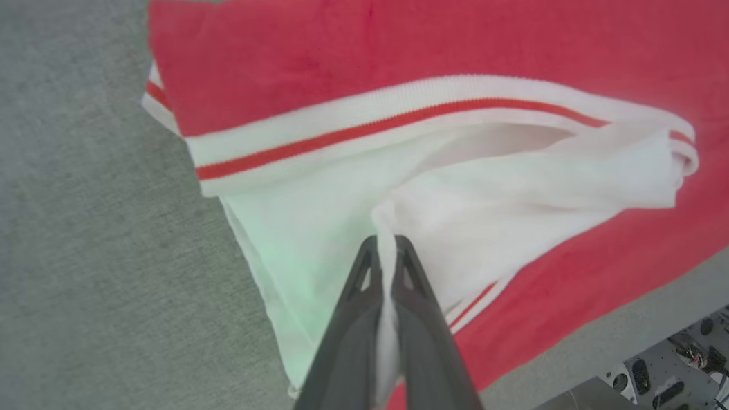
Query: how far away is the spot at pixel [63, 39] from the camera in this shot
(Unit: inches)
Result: I'd estimate 4.9 inches.
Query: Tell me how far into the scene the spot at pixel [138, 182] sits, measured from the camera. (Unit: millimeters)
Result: Maybe 145 millimeters.
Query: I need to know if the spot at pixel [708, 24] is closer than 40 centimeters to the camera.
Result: Yes.
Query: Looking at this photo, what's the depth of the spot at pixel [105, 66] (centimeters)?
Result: Its depth is about 12.8 centimeters.
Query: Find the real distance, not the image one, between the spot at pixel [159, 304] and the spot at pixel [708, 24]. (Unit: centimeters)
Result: Looks like 30.1 centimeters.
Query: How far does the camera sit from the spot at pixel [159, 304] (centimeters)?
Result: Maybe 15.6 centimeters.
